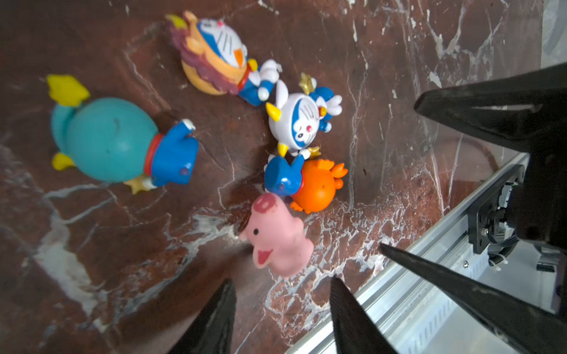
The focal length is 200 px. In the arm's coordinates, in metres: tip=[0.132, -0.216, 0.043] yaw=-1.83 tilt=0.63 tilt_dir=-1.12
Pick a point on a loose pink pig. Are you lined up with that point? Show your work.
Loose pink pig: pixel (276, 239)
Spot straight below the gripper: (252, 258)
Error right in the picture ≈ 0.001 m
Error up in the picture ≈ 0.021 m
Picture right, in the arm's axes = (cos(yaw), sin(yaw)) = (cos(-1.83), sin(-1.83)) = (-0.256, -0.967)
Picture up, in the arm's axes = (-sin(yaw), cos(yaw)) = (0.967, -0.256)
Move = error right · picture right + error up · picture up = 0.001 · (-0.256, -0.967) + 0.021 · (0.967, -0.256) = (0.020, -0.006) m
New position = tip + move = (0.132, -0.216) + (0.020, -0.006) = (0.152, -0.222) m
Distance to move = √(0.020² + (-0.006)²) = 0.021 m
Lined up (within 0.02 m)? 0.021 ≥ 0.02, so no
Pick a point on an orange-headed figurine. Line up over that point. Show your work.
Orange-headed figurine: pixel (316, 187)
Spot straight below the gripper: (252, 258)
Error right in the picture ≈ 0.029 m
Error up in the picture ≈ 0.044 m
Picture right, in the arm's axes = (cos(yaw), sin(yaw)) = (cos(-1.83), sin(-1.83)) = (-0.256, -0.967)
Picture up, in the arm's axes = (-sin(yaw), cos(yaw)) = (0.967, -0.256)
Move = error right · picture right + error up · picture up = 0.029 · (-0.256, -0.967) + 0.044 · (0.967, -0.256) = (0.035, -0.039) m
New position = tip + move = (0.132, -0.216) + (0.035, -0.039) = (0.167, -0.255) m
Distance to move = √(0.035² + (-0.039)²) = 0.052 m
Lined up before the move (within 0.02 m)? 0.052 ≥ 0.02, so no
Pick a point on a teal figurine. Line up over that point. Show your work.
Teal figurine: pixel (110, 140)
Spot straight below the gripper: (252, 258)
Error right in the picture ≈ -0.062 m
Error up in the picture ≈ 0.064 m
Picture right, in the arm's axes = (cos(yaw), sin(yaw)) = (cos(-1.83), sin(-1.83)) = (-0.256, -0.967)
Picture up, in the arm's axes = (-sin(yaw), cos(yaw)) = (0.967, -0.256)
Move = error right · picture right + error up · picture up = -0.062 · (-0.256, -0.967) + 0.064 · (0.967, -0.256) = (0.078, 0.044) m
New position = tip + move = (0.132, -0.216) + (0.078, 0.044) = (0.210, -0.172) m
Distance to move = √(0.078² + 0.044²) = 0.090 m
Lined up before the move (within 0.02 m)? 0.090 ≥ 0.02, so no
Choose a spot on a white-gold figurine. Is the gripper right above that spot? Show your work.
White-gold figurine: pixel (297, 122)
Spot straight below the gripper: (252, 258)
Error right in the picture ≈ 0.014 m
Error up in the picture ≈ 0.076 m
Picture right, in the arm's axes = (cos(yaw), sin(yaw)) = (cos(-1.83), sin(-1.83)) = (-0.256, -0.967)
Picture up, in the arm's axes = (-sin(yaw), cos(yaw)) = (0.967, -0.256)
Move = error right · picture right + error up · picture up = 0.014 · (-0.256, -0.967) + 0.076 · (0.967, -0.256) = (0.070, -0.033) m
New position = tip + move = (0.132, -0.216) + (0.070, -0.033) = (0.202, -0.249) m
Distance to move = √(0.070² + (-0.033)²) = 0.077 m
Lined up (within 0.02 m)? 0.077 ≥ 0.02, so no
